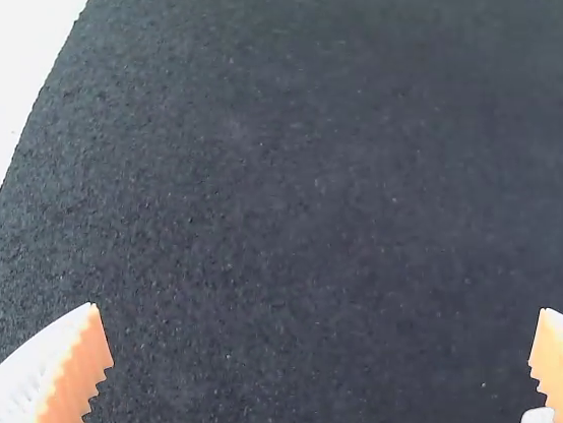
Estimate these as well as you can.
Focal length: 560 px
If you measured from the camera, would pixel (198, 356) or pixel (67, 65) be closer?
=> Comparing how far pixel (198, 356) and pixel (67, 65) are from the camera, the nearer is pixel (198, 356).
Not the pixel distance, the real one: how far is pixel (22, 196) from pixel (106, 22)?
=> Pixel (22, 196) and pixel (106, 22) sit about 13.6 centimetres from each other.
What's the camera depth reading for pixel (261, 6)?
=> Seen from the camera, pixel (261, 6) lies at a depth of 35.1 centimetres.
How far does the camera sit from pixel (106, 22)?
=> The distance between the camera and pixel (106, 22) comes out to 33.1 centimetres.
Could you tell me how far apart pixel (129, 99) and pixel (198, 356) really are?
=> Between pixel (129, 99) and pixel (198, 356), the distance is 15.1 centimetres.
does the camera sit more than 12 centimetres from pixel (129, 99)
=> yes
How far off is pixel (22, 196) from whoever took this picture?
=> The distance between the lens and pixel (22, 196) is 26.2 centimetres.
